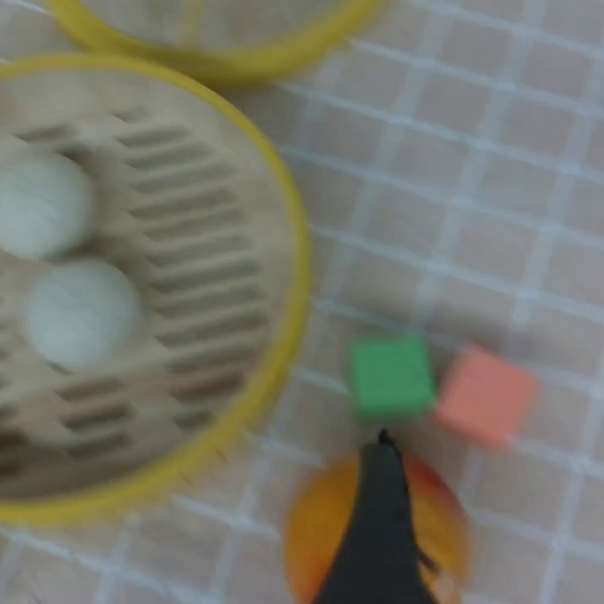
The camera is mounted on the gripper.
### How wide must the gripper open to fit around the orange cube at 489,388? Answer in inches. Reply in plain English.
Close to 1.5 inches.

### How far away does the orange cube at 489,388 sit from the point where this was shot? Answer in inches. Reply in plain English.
That's 13.6 inches.

